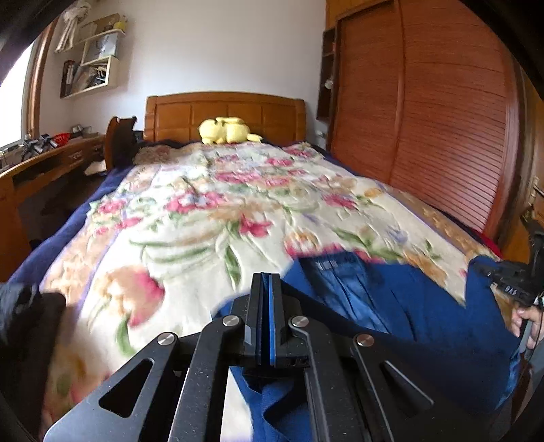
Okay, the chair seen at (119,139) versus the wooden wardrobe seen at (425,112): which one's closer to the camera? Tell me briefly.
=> The wooden wardrobe is nearer.
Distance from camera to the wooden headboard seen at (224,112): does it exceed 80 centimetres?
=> yes
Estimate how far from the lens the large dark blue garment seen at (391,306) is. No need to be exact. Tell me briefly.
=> Roughly 29 centimetres.
